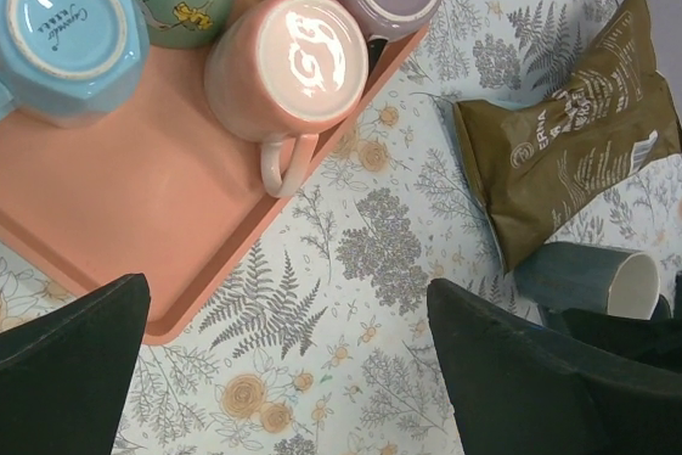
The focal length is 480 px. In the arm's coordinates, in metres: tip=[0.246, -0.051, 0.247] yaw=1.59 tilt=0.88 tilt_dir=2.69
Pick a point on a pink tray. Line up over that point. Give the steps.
Pink tray: pixel (150, 191)
Where the gripper would land: (145, 224)
Gap right in the image ≈ 0.004 m
Gap up in the image ≈ 0.023 m
Image right, in the arm's axes = (cos(yaw), sin(yaw)) = (cos(1.59), sin(1.59)) = (-0.019, 1.000)
Image up, in the arm's axes = (-sin(yaw), cos(yaw)) = (-1.000, -0.019)
Move = gap right * image right + gap up * image up = 0.004 * (-0.019, 1.000) + 0.023 * (-1.000, -0.019) = (-0.023, 0.004) m
Goal = tip + move = (0.246, -0.051) + (-0.023, 0.004) = (0.223, -0.047) m
Distance to move = sqrt((-0.023)^2 + 0.004^2) = 0.023 m
Lined up before moving (within 0.02 m)? 0.023 >= 0.02, so no
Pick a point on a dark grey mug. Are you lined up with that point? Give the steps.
Dark grey mug: pixel (609, 281)
Where the gripper would land: (145, 224)
Gap right in the image ≈ 0.383 m
Gap up in the image ≈ -0.058 m
Image right, in the arm's axes = (cos(yaw), sin(yaw)) = (cos(1.59), sin(1.59)) = (-0.019, 1.000)
Image up, in the arm's axes = (-sin(yaw), cos(yaw)) = (-1.000, -0.019)
Move = gap right * image right + gap up * image up = 0.383 * (-0.019, 1.000) + (-0.058) * (-1.000, -0.019) = (0.051, 0.384) m
Goal = tip + move = (0.246, -0.051) + (0.051, 0.384) = (0.297, 0.333) m
Distance to move = sqrt(0.051^2 + 0.384^2) = 0.387 m
Lined up (within 0.02 m)? 0.387 >= 0.02, so no
